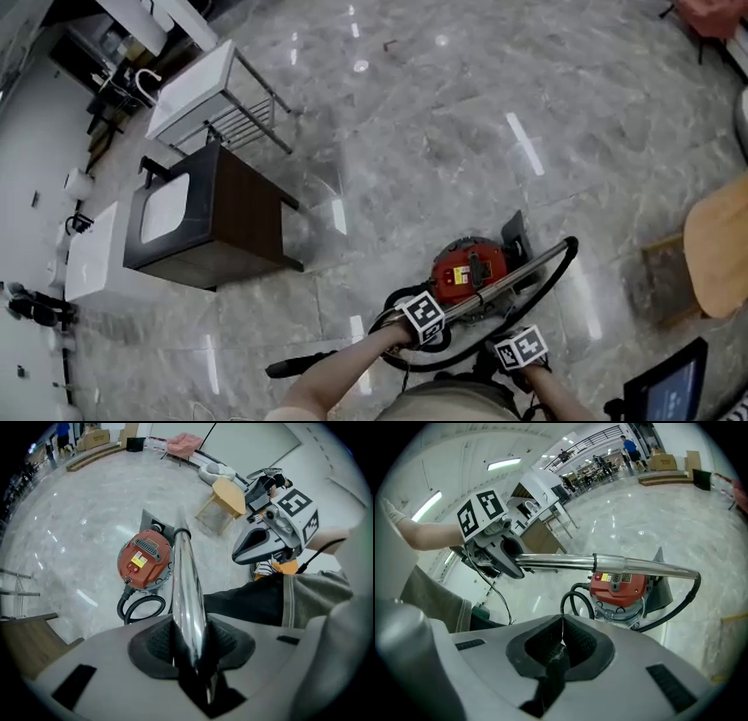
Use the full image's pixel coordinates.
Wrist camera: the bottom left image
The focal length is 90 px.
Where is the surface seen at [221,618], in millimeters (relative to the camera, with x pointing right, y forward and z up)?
(33, 78, -47)

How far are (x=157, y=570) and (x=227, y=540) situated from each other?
120.5 centimetres

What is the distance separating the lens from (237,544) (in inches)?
7.03

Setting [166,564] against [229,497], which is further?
[229,497]

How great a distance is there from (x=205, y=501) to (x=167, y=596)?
1604mm

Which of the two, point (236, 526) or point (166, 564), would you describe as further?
point (236, 526)

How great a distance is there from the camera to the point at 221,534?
121.5 centimetres

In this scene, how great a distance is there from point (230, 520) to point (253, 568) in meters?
0.954

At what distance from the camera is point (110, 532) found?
0.668 metres

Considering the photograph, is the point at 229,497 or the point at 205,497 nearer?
the point at 229,497

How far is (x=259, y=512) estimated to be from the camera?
1.425 metres

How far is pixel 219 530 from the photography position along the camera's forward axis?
1.217 meters

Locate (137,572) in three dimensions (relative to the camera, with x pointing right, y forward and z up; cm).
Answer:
(-22.2, 35.4, -0.4)

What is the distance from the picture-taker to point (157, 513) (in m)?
0.899

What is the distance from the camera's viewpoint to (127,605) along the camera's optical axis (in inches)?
24.83

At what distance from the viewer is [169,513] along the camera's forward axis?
958mm

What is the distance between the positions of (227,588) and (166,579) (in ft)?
2.788
